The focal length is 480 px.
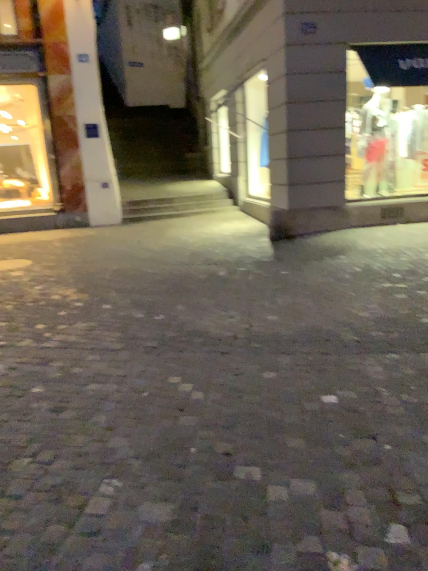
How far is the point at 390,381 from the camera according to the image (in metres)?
2.70

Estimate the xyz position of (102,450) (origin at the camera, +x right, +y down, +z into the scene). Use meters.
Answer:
(-0.50, 0.77, 2.16)

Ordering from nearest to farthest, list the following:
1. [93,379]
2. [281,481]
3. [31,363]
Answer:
[281,481] → [93,379] → [31,363]

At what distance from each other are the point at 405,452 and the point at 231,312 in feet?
7.12

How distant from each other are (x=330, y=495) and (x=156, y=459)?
74 cm

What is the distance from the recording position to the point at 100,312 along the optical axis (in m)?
4.24

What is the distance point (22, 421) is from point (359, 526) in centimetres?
170

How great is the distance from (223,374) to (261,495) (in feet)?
3.66

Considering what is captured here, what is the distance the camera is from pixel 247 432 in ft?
7.40

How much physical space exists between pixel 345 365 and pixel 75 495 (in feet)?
5.74

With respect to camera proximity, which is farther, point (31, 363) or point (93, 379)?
point (31, 363)

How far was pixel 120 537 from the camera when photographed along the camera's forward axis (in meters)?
1.64

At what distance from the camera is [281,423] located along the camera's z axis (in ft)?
7.61

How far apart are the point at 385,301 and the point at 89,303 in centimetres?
268

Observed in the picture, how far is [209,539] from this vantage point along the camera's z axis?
1.62 m

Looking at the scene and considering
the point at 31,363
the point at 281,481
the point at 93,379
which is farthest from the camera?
the point at 31,363

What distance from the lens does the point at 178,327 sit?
377cm

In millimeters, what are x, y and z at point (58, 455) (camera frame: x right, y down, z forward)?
(-698, 791, 2150)

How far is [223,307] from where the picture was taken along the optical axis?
13.7 feet

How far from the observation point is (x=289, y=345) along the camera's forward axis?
3303 mm

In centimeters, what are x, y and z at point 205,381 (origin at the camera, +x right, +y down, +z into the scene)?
(-5, 61, 283)
